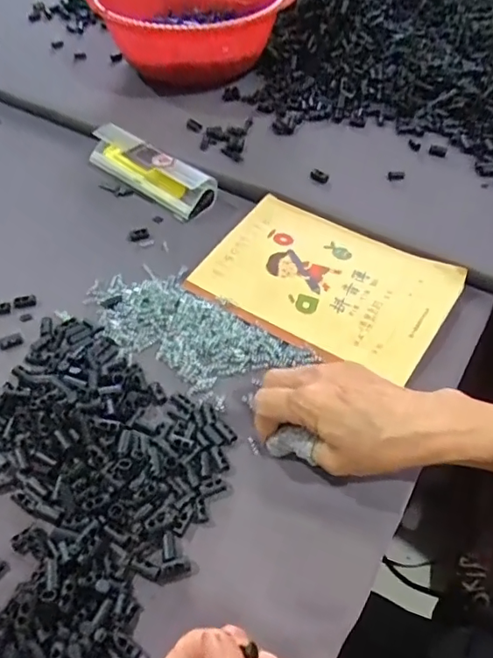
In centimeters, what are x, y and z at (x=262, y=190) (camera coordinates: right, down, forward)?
(1.7, -14.5, 56.5)

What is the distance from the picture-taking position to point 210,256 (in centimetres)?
49.1

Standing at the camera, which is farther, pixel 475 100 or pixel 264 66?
pixel 264 66

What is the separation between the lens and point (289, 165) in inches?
22.36

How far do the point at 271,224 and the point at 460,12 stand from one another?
0.544m

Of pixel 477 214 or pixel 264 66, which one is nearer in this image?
pixel 477 214

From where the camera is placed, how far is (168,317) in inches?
17.73

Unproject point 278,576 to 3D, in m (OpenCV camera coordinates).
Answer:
(0.020, 0.156, 0.324)

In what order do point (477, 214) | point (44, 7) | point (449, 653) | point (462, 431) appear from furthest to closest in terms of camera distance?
point (44, 7) > point (477, 214) > point (449, 653) > point (462, 431)

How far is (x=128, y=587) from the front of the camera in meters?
0.315

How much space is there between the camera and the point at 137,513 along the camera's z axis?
1.117ft

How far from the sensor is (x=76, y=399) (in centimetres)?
37.5

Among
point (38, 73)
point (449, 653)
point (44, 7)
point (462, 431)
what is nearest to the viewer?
point (462, 431)

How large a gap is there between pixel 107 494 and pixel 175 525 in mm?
50

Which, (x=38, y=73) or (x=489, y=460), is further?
(x=38, y=73)

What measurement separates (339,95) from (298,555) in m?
0.534

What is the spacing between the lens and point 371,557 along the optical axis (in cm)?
32.9

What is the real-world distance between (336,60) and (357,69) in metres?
0.032

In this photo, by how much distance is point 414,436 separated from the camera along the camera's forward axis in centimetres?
30.7

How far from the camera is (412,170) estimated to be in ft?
1.862

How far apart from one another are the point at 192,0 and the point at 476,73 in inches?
15.54

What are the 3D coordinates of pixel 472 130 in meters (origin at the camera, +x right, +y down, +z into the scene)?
(0.250, -0.219, 0.598)

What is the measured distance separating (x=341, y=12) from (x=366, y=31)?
0.138 ft
